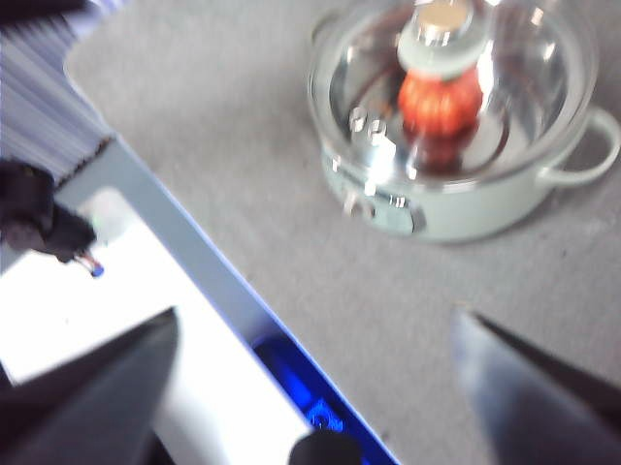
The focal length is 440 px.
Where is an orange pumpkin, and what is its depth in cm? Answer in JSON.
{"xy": [439, 107], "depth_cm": 41.5}
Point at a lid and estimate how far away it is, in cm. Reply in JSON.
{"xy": [536, 58], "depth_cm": 40.9}
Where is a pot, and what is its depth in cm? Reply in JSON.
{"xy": [460, 188], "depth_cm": 34.1}
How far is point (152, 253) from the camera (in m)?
0.551
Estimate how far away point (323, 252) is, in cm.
49.4
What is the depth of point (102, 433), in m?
0.088
